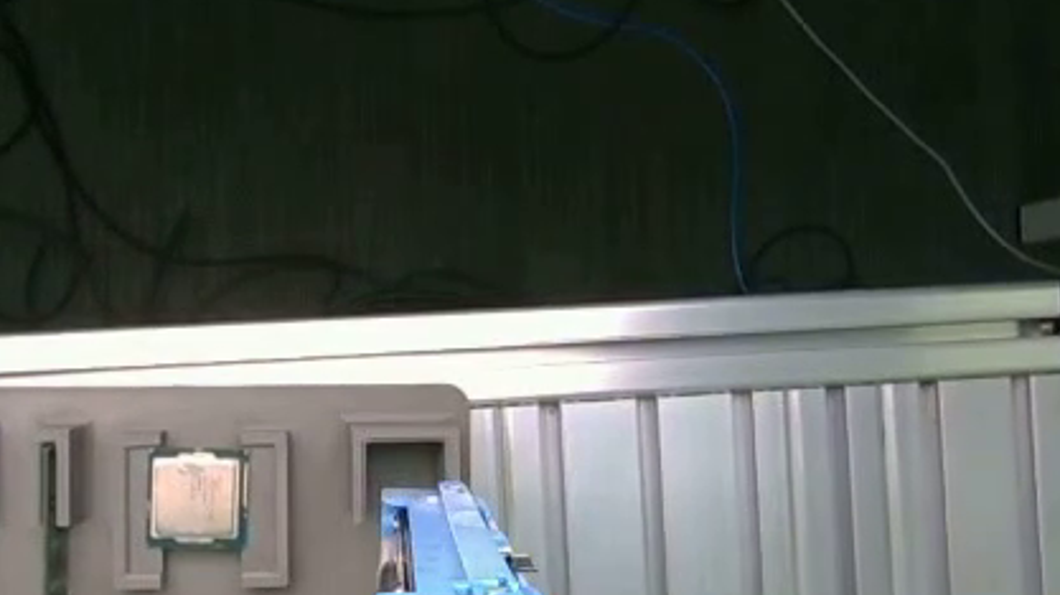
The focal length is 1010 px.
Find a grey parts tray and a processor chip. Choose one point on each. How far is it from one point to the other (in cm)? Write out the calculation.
Grey parts tray: at (156, 555), depth ≈ 37.9 cm
Processor chip: at (197, 486), depth ≈ 37.6 cm
Gap across the image ≈ 3.1 cm
Depth gap = 37.9 - 37.6 = 0.3 cm
Distance = √(gap across the image² + depth gap²) = √(3.1² + 0.3²) = 3.1 cm
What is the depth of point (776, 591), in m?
0.407
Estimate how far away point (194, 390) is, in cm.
38.7
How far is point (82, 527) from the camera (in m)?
0.382
